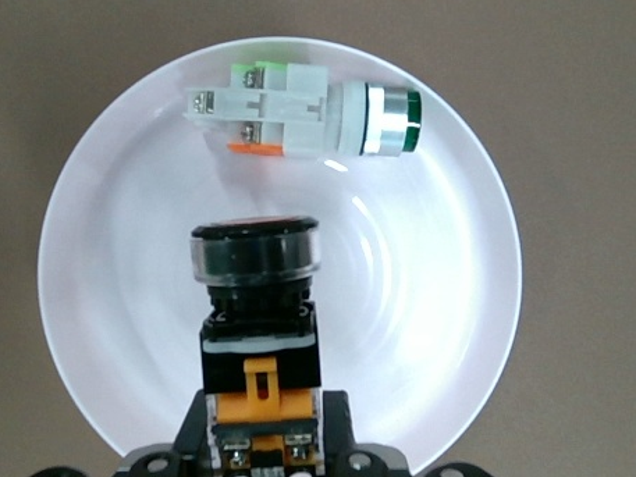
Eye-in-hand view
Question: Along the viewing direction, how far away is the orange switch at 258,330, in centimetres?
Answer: Close to 13.2 cm.

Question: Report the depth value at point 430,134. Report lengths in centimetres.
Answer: It's 20.7 cm away.

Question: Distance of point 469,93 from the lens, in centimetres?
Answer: 21.8 cm from the camera.

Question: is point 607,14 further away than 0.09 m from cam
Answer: yes

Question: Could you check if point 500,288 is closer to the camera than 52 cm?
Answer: yes

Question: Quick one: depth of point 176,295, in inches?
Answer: Its depth is about 8.7 in.

